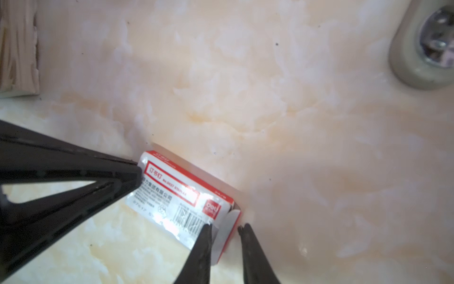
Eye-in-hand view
(1) Is it necessary for the barcode at x=185, y=219 to move right to become aligned with the motionless gripper? Answer yes or no.
Solution: yes
(2) Which lateral direction should the end effector move to line up with the box at x=175, y=199?
Solution: left
